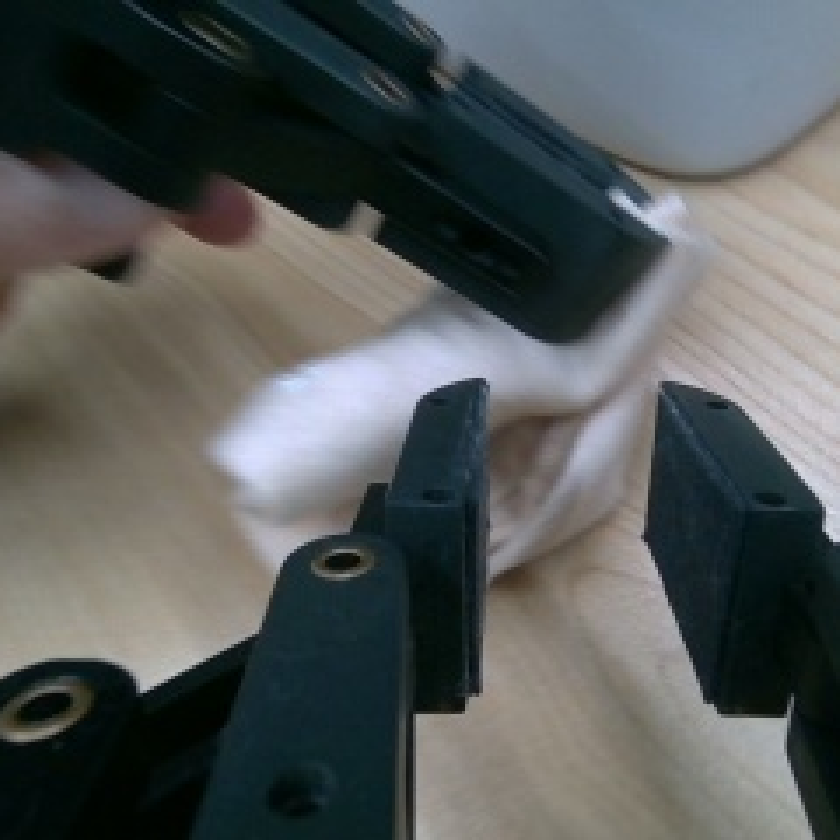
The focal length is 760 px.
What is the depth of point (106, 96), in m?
0.085
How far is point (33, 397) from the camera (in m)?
0.182
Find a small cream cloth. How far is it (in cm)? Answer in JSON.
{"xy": [306, 446], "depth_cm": 10.5}
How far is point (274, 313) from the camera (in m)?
0.187
